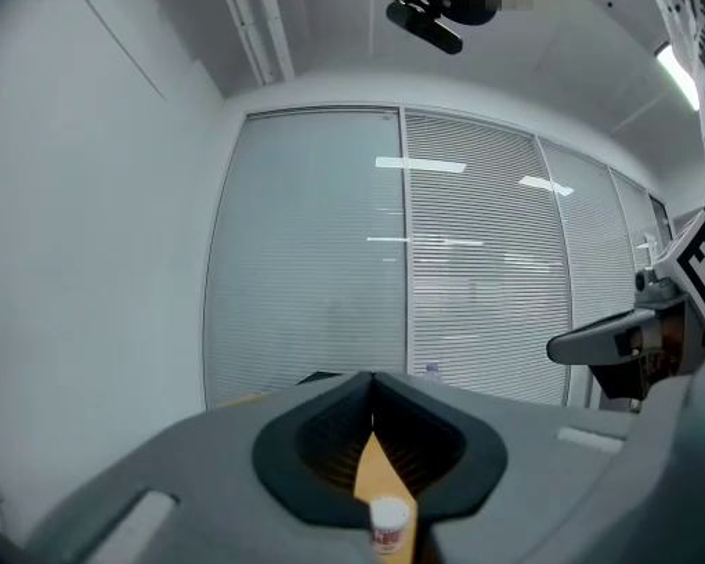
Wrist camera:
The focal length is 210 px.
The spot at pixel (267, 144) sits 113 centimetres from the camera.
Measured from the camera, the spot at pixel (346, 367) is 97 centimetres away.
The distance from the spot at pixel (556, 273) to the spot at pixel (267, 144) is 201 centimetres.
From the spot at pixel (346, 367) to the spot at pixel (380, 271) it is 49 centimetres.
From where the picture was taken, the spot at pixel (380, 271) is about 101 centimetres away.
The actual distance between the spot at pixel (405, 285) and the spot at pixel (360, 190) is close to 57 centimetres.
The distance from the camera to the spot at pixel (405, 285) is 100 centimetres.
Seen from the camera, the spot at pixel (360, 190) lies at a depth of 106 centimetres.
